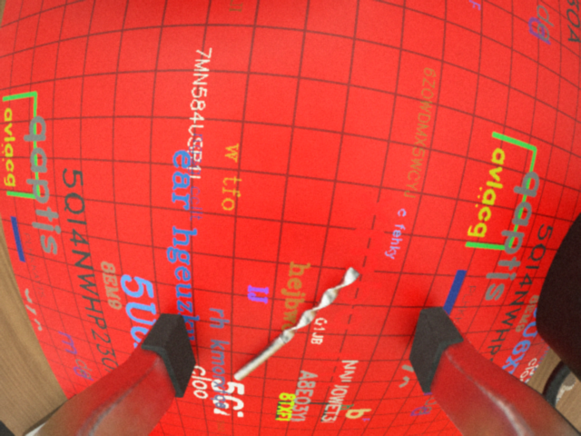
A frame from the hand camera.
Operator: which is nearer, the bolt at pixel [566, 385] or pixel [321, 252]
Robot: pixel [321, 252]
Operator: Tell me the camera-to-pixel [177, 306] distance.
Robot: 9.5 cm
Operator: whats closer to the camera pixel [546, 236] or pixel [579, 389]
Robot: pixel [546, 236]
